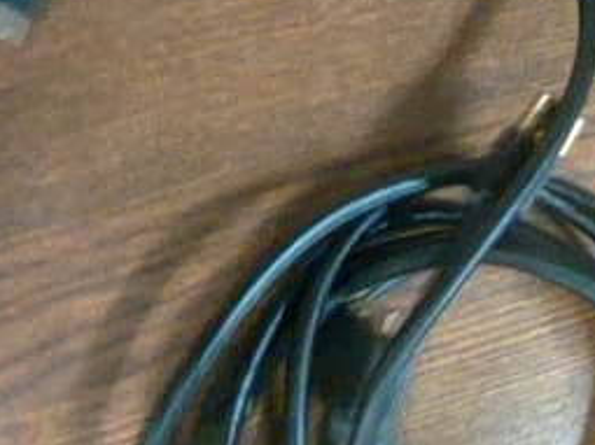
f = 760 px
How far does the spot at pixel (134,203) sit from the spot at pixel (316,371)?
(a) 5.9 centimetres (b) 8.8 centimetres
(a) 5.9 centimetres
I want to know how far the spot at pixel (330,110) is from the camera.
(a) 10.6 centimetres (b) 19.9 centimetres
(b) 19.9 centimetres
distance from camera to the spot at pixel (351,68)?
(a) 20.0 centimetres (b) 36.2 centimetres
(a) 20.0 centimetres
